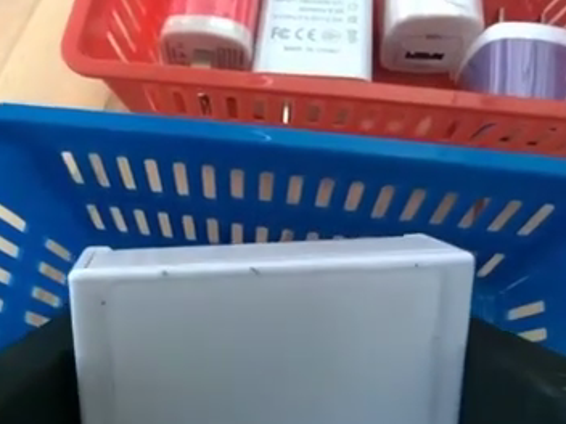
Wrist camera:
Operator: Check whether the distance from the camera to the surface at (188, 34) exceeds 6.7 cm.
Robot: Yes
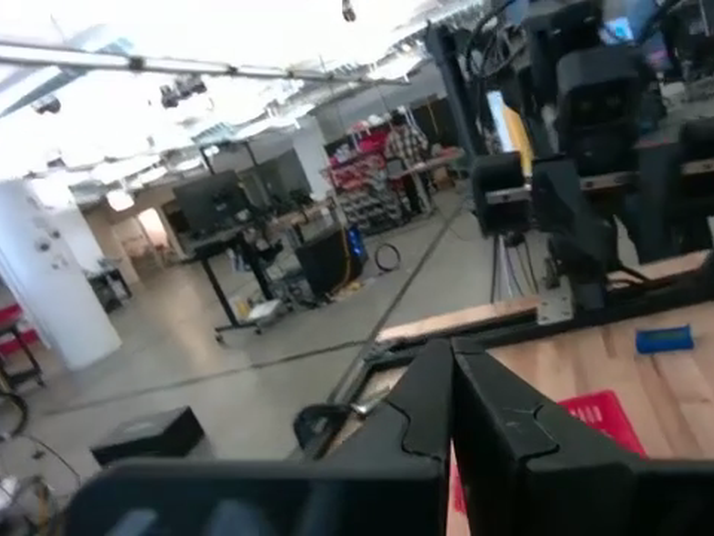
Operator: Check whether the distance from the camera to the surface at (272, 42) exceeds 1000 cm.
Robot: No
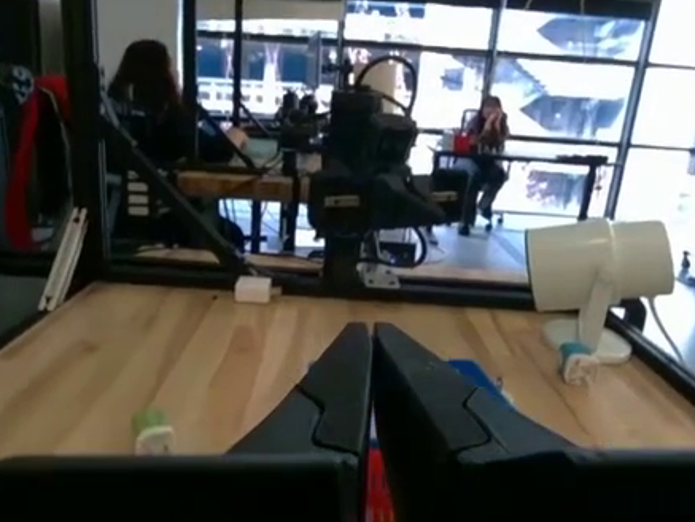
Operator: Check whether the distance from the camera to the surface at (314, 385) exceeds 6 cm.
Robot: Yes
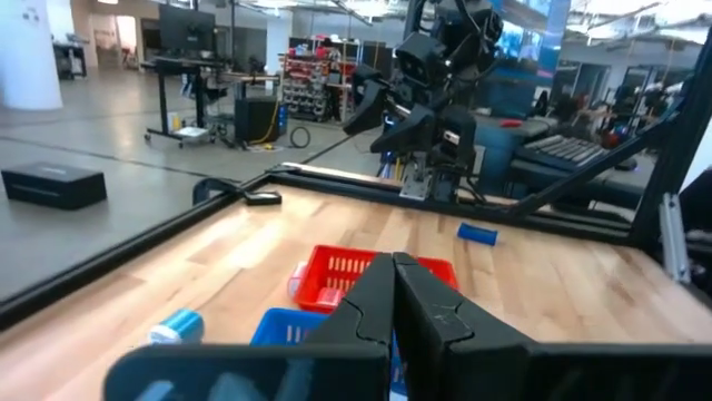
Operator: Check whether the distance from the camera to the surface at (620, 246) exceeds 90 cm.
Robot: No
